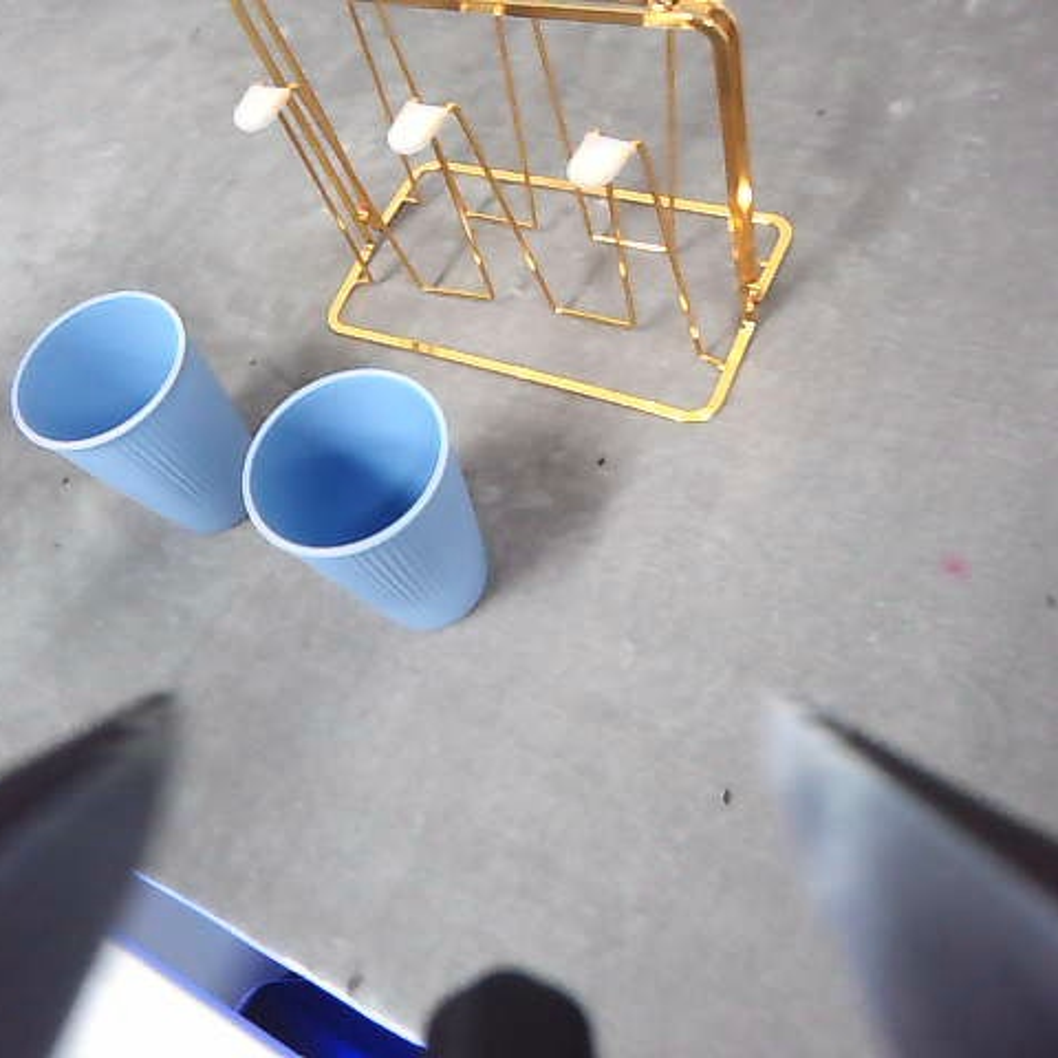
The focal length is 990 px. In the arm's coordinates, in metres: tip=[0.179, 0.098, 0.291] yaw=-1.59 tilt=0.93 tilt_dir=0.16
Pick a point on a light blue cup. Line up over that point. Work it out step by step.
Light blue cup: pixel (117, 395)
Spot straight below the gripper: (673, 1004)
Error right in the image ≈ -0.243 m
Error up in the image ≈ 0.267 m
Image right, in the arm's axes = (cos(yaw), sin(yaw)) = (cos(-1.59), sin(-1.59)) = (-0.019, -1.000)
Image up, in the arm's axes = (-sin(yaw), cos(yaw)) = (1.000, -0.019)
Move = error right × image right + error up × image up = -0.243 × (-0.019, -1.000) + 0.267 × (1.000, -0.019) = (0.272, 0.238) m
New position = tip + move = (0.179, 0.098) + (0.272, 0.238) = (0.451, 0.336) m
Distance to move = √(0.272² + 0.238²) = 0.361 m
Already lined up (within 0.02 m)? 0.361 ≥ 0.02, so no
